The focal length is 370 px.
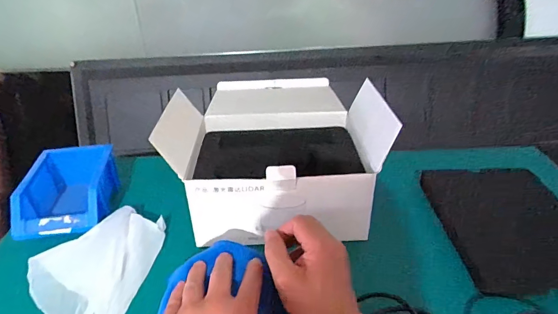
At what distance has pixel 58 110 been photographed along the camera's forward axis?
129.6 centimetres

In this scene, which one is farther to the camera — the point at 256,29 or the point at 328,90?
the point at 256,29

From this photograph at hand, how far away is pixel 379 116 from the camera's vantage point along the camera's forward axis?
1.828ft

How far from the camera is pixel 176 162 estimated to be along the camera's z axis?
50.6cm

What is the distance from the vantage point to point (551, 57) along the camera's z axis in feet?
3.10

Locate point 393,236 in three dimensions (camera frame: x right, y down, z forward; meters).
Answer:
(0.205, 0.143, 0.666)

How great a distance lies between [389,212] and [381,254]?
0.257 ft

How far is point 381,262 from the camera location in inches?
25.92

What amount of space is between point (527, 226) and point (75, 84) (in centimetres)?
105.7

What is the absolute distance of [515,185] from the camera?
634 mm

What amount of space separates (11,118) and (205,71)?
714 mm

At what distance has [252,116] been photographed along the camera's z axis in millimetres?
688

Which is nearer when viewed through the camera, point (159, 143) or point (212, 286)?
point (212, 286)

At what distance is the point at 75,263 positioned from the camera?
48.1 centimetres

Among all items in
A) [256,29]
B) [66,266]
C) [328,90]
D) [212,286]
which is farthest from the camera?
[256,29]

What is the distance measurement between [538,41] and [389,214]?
724mm

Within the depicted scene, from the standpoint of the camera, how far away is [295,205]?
0.53 metres

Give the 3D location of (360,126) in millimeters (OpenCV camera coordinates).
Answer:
(132, -50, 605)

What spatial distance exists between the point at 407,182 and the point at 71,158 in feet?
1.98

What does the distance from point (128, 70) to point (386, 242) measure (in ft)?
2.57

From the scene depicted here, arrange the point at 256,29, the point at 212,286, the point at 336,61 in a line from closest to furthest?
the point at 212,286 < the point at 336,61 < the point at 256,29

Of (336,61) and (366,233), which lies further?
(336,61)

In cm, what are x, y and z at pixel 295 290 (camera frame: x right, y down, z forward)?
(1.6, 13.2, 36.6)
